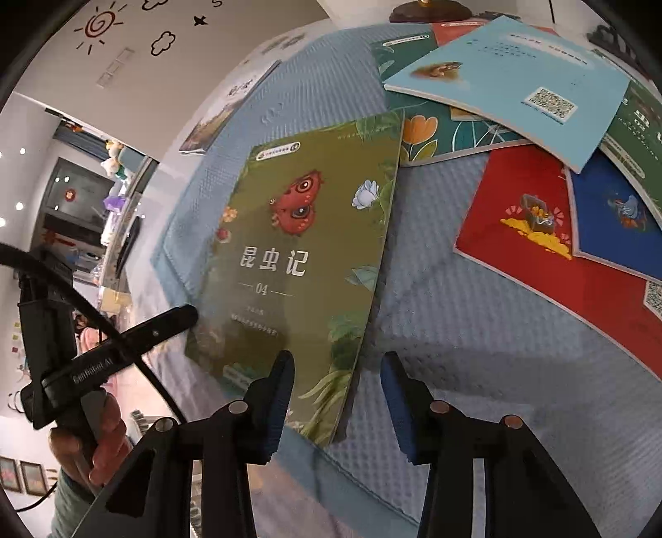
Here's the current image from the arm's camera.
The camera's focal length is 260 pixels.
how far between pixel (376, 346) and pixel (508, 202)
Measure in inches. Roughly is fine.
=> Best guess: 4 inches.
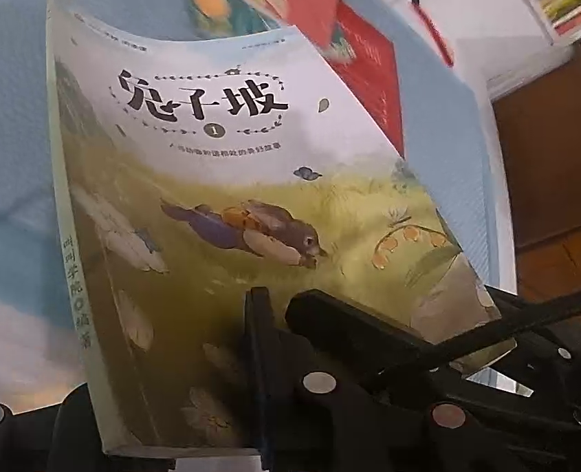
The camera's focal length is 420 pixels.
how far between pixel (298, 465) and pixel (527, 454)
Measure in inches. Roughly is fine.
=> Best guess: 3 inches.
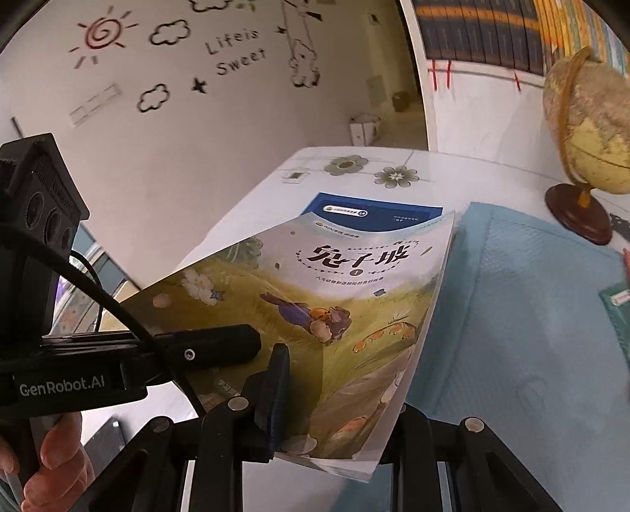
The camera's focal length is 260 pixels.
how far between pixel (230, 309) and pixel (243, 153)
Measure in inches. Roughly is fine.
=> Best guess: 58 inches.
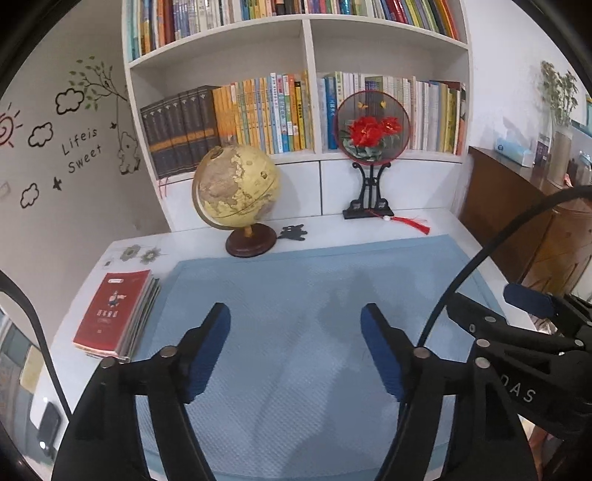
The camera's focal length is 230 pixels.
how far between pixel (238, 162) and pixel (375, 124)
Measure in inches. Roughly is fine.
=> Best guess: 14 inches.
